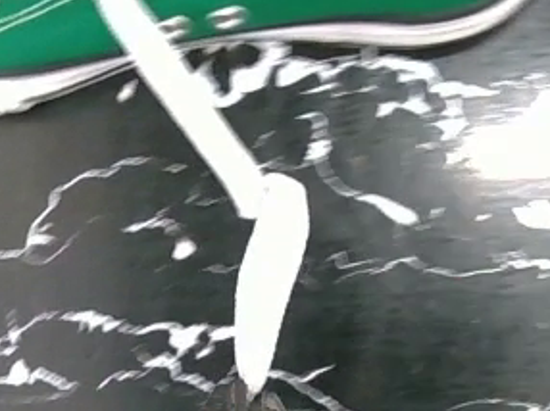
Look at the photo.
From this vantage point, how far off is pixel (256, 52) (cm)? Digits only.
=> 26.0
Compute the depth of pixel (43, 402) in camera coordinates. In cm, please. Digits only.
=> 27.4
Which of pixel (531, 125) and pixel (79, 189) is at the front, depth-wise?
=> pixel (531, 125)
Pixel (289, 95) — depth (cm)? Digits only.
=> 25.6
